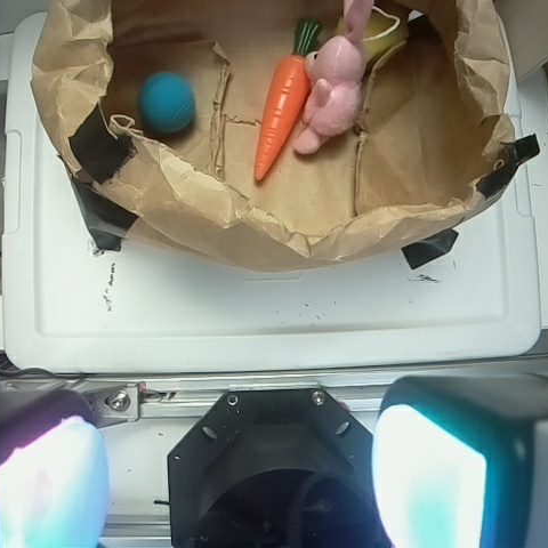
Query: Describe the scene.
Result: An open brown paper bag, held with black tape on a white plastic surface, contains a blue ball, an orange toy carrot, a pink plush bunny and a partly hidden yellowish item. Two glowing gripper fingers and a dark mount are visible at the bottom.
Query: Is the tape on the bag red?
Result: No, it's black.
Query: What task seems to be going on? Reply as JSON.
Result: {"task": "picking toys from or placing them into a paper bag", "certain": false}
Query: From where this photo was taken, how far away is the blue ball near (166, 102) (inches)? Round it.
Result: 10
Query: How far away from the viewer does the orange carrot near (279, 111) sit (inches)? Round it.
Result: 11
